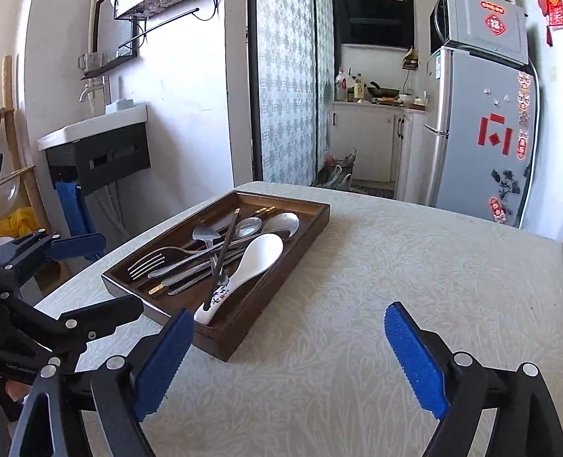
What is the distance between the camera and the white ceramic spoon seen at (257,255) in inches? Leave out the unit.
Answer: 11
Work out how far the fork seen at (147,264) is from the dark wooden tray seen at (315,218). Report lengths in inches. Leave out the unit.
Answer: 9
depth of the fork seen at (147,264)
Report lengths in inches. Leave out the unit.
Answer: 11
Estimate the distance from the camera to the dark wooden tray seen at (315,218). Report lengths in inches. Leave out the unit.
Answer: 14
